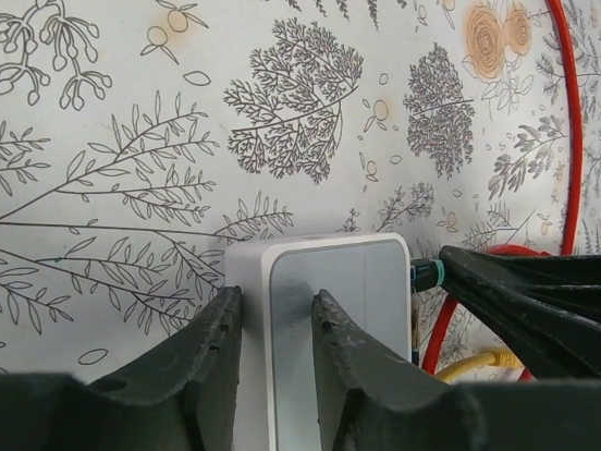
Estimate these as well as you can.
Q: Next: depth of the spot at pixel (252, 148) minus depth of the spot at pixel (112, 260). (Unit: centimetres) Round it. Return JSON.
A: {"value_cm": 3}
Q: Which one is closer up, the spot at pixel (422, 50) or the spot at pixel (535, 142)? Return JSON.
A: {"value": "spot at pixel (422, 50)"}
Q: is the spot at pixel (258, 296) closer than 30 centimetres to the camera
Return JSON.
A: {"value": true}
